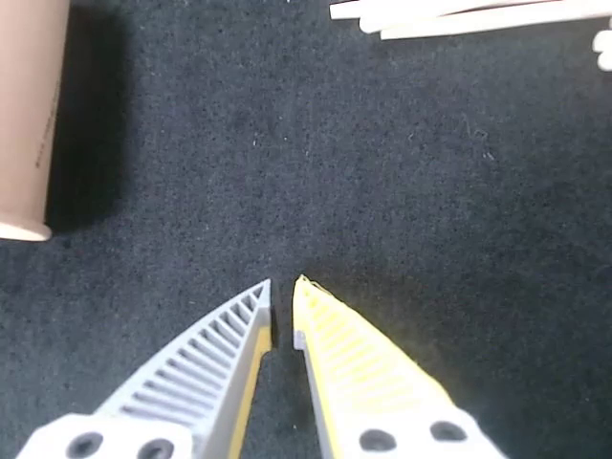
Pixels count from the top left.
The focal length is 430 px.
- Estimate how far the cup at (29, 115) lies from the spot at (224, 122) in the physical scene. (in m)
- Approximately 0.056 metres.
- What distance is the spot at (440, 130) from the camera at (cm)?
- About 13.4 centimetres from the camera.
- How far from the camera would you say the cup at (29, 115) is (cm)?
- Maybe 12.5 centimetres.
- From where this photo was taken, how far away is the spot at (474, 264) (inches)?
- It's about 5.1 inches away.
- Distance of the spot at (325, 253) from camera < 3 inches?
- No.
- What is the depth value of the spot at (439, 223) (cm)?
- It's about 13.2 centimetres away.
